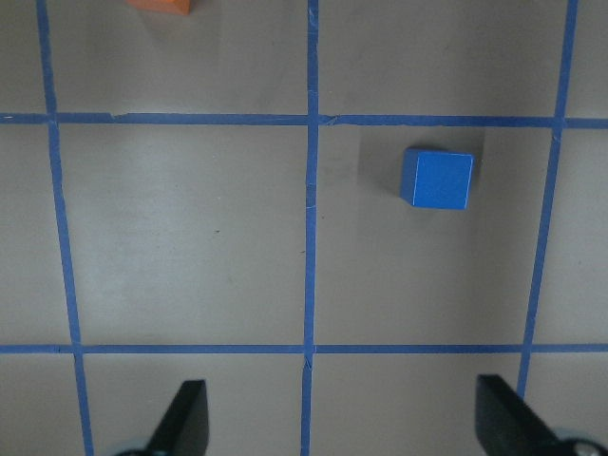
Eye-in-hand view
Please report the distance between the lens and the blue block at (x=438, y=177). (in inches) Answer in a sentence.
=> The blue block at (x=438, y=177) is at a depth of 15.3 inches.
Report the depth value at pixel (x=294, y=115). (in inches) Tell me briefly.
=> The depth of pixel (x=294, y=115) is 16.6 inches.
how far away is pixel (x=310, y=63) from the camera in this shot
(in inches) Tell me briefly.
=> The z-distance from the camera to pixel (x=310, y=63) is 16.2 inches.
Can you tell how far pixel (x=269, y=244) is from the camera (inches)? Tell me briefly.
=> The camera depth at pixel (x=269, y=244) is 17.7 inches.
